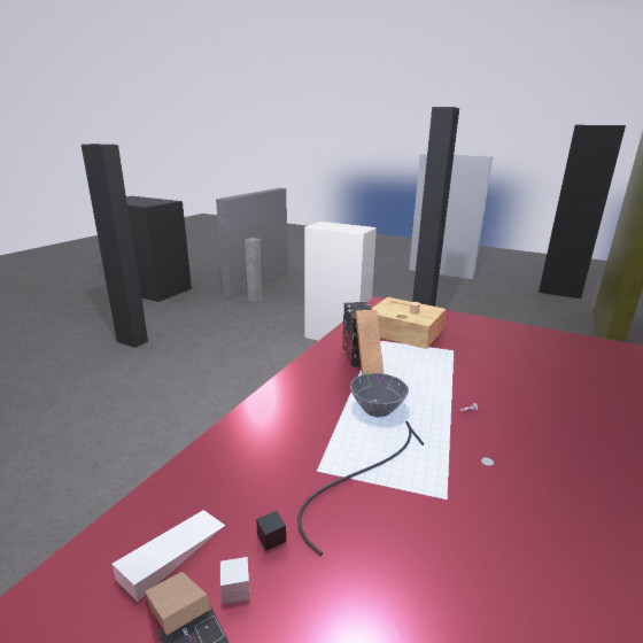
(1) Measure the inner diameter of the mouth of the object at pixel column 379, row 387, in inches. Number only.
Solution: 4.4
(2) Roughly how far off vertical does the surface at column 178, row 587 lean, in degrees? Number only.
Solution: 55
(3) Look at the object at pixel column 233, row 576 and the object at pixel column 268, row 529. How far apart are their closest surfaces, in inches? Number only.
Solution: 1.6
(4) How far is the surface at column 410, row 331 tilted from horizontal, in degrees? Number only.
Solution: 90
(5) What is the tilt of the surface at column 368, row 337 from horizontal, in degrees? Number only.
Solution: 54
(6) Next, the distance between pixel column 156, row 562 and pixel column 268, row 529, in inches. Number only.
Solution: 5.7
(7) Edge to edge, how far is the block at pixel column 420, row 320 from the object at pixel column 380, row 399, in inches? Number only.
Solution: 10.5
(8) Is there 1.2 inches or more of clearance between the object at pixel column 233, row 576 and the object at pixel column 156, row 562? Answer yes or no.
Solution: yes
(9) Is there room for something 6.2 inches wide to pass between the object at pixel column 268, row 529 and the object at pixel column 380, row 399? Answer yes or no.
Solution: yes
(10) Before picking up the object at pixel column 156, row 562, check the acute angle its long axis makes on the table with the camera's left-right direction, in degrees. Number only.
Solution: 54
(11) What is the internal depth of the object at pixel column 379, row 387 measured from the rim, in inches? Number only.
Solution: 1.8
